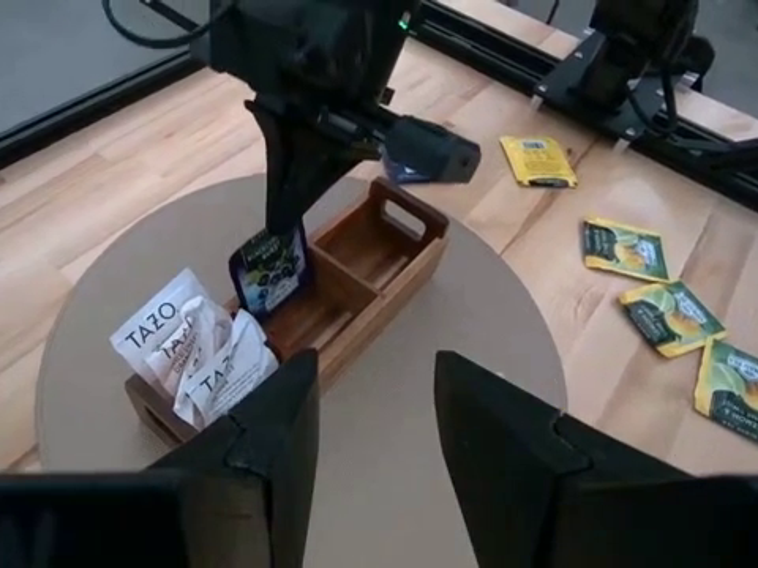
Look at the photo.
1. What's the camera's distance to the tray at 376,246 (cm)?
43.2 cm
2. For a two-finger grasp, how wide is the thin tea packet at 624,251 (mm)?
78 mm
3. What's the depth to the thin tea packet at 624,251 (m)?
0.473 m
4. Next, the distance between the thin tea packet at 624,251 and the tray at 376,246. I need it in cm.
23.8 cm
